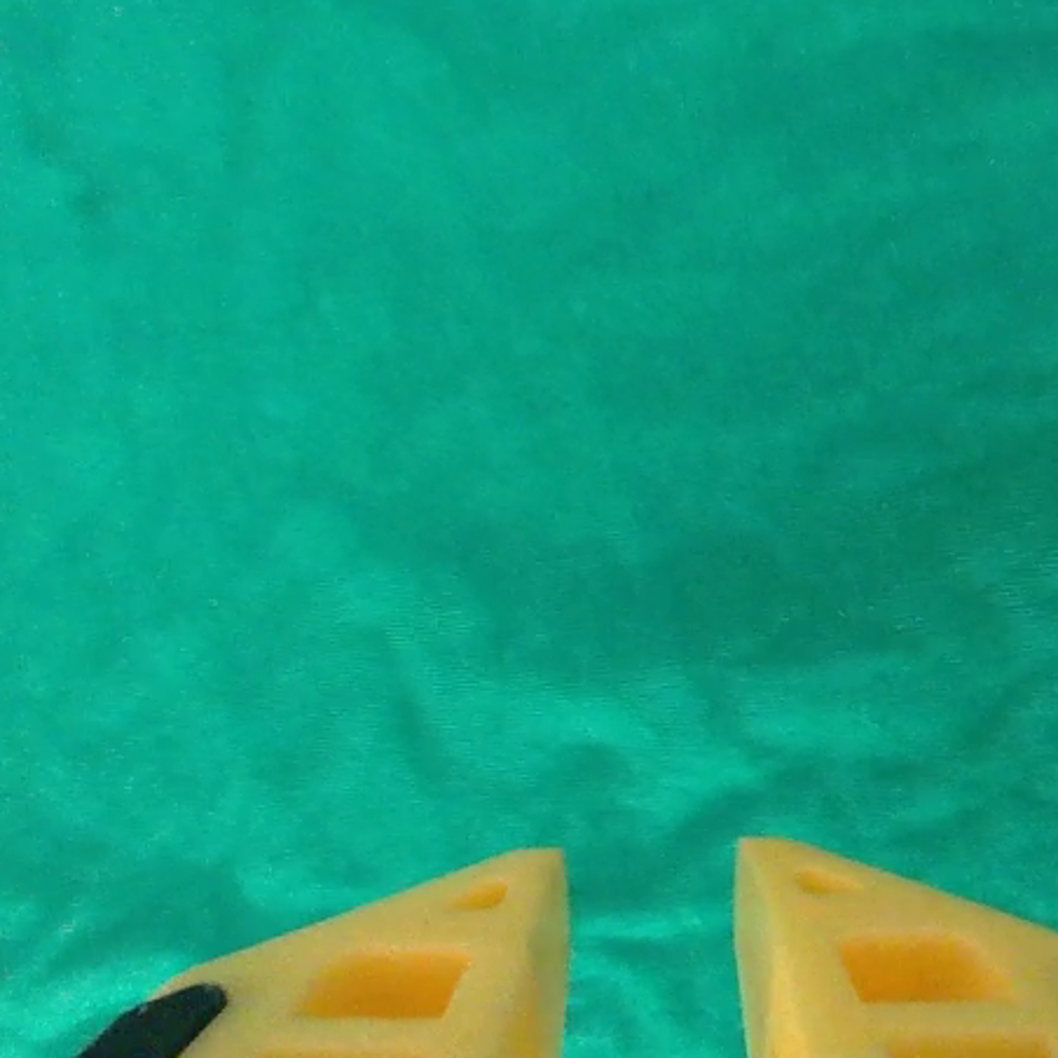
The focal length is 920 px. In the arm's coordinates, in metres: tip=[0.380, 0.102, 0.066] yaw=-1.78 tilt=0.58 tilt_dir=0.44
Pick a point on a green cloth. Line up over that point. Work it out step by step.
Green cloth: at (640, 448)
Where the gripper would land: (756, 789)
Error right in the image ≈ -0.017 m
Error up in the image ≈ 0.050 m
Image right, in the arm's axes = (cos(yaw), sin(yaw)) = (cos(-1.78), sin(-1.78)) = (-0.208, -0.978)
Image up, in the arm's axes = (-sin(yaw), cos(yaw)) = (0.978, -0.208)
Move = error right × image right + error up × image up = -0.017 × (-0.208, -0.978) + 0.050 × (0.978, -0.208) = (0.052, 0.006) m
Target = tip + move = (0.380, 0.102) + (0.052, 0.006) = (0.432, 0.108) m
Distance to move = √(0.052² + 0.006²) = 0.052 m
Lined up already (within 0.02 m)? 0.052 ≥ 0.02, so no
